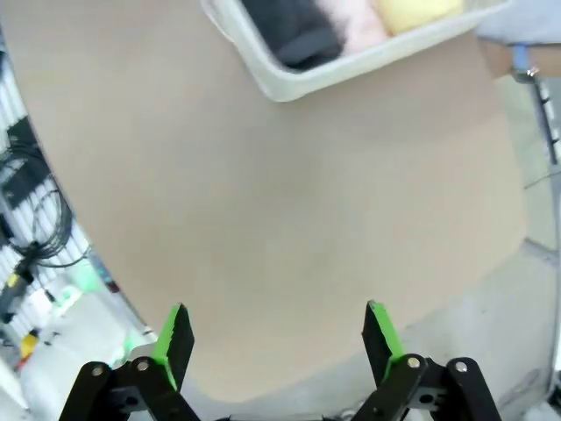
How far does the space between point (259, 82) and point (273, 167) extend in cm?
10.0

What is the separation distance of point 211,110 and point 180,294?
0.779ft

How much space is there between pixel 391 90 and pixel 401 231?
182 mm

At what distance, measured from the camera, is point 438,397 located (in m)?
0.084

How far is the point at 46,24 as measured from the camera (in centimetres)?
28.9

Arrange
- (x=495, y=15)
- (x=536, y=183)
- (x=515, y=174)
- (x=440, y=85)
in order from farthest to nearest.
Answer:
(x=536, y=183)
(x=515, y=174)
(x=440, y=85)
(x=495, y=15)

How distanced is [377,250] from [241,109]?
24.7 cm

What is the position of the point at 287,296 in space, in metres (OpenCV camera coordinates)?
(0.008, 0.106, 0.412)

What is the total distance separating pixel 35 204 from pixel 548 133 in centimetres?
219.2

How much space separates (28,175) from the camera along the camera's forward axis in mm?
460

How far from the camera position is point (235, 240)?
387 millimetres

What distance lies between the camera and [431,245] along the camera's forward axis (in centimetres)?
41.1

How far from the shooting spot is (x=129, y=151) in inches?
13.71

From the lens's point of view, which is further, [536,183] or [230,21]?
[536,183]

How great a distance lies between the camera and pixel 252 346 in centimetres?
42.9

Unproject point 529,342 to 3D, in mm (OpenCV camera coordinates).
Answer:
(1920, 970, 1773)

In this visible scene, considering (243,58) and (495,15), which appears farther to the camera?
(243,58)

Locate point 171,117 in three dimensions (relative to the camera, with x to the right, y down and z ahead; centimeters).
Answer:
(-12.7, -11.5, 34.3)

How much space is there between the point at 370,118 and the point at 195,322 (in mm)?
351

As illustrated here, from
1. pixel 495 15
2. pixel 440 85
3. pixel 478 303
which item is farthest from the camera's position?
pixel 478 303

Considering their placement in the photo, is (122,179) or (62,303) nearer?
(122,179)

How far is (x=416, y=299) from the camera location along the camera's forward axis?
1.418 feet

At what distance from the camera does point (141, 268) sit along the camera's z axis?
387 mm
